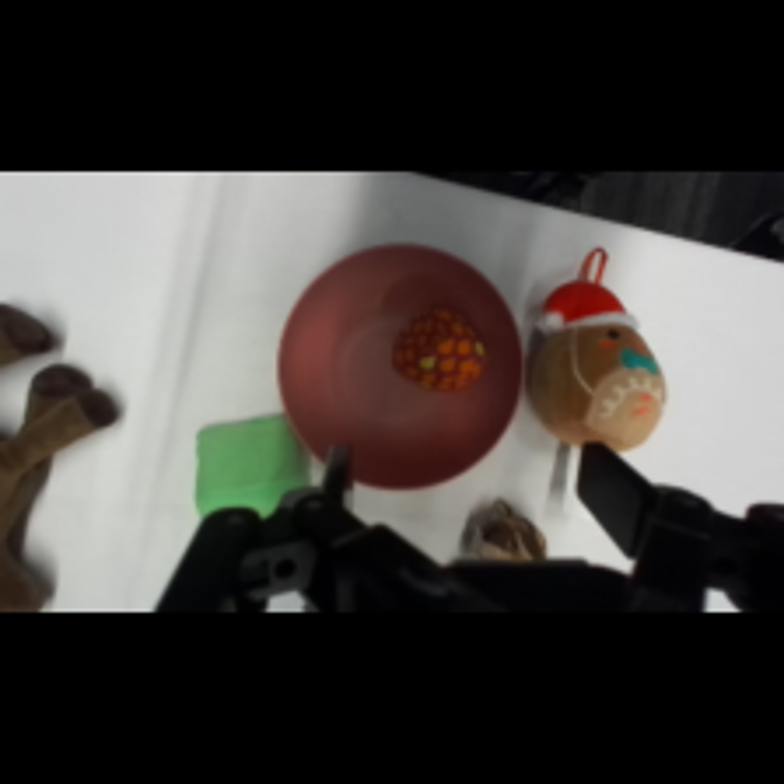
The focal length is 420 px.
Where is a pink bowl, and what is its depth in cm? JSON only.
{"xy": [400, 369], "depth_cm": 33.2}
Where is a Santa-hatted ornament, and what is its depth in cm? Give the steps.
Pixel: (596, 372)
Endpoints: (551, 292), (626, 451)
Apparent size = √((626 − 551)² + (451 − 292)²) = 176 px
Real size ≈ 13.0 cm
Distance from the camera = focal length × real size ÷ apparent size = 420 × 13.0 ÷ 176 = 31.0 cm
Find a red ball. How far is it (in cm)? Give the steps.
Pixel: (439, 351)
Endpoints: (411, 323), (470, 383)
Apparent size = √((470 − 411)² + (383 − 323)²) = 84 px
Real size ≈ 6.4 cm
Distance from the camera = focal length × real size ÷ apparent size = 420 × 6.4 ÷ 84 = 32.0 cm
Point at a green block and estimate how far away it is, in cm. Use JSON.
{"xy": [250, 463], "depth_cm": 31.4}
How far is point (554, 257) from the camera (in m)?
0.36
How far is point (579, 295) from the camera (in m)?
0.32
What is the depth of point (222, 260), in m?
0.33
